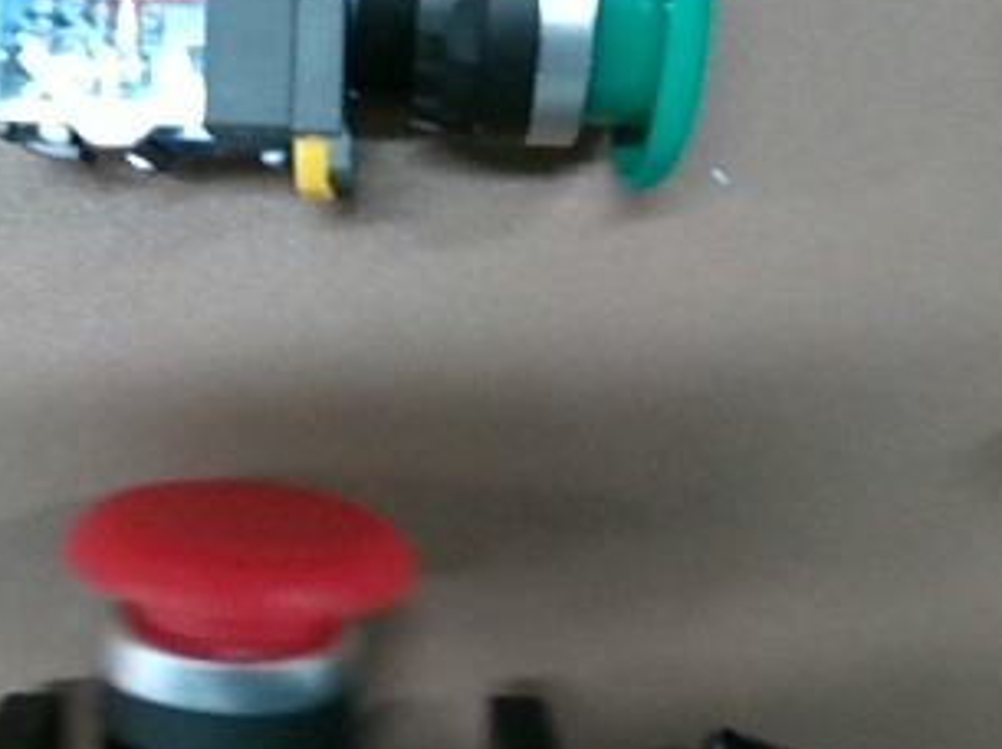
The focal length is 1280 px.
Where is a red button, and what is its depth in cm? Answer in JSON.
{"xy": [228, 569], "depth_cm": 13.8}
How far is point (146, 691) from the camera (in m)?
0.136
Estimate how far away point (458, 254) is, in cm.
16.4
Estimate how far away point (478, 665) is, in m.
0.163
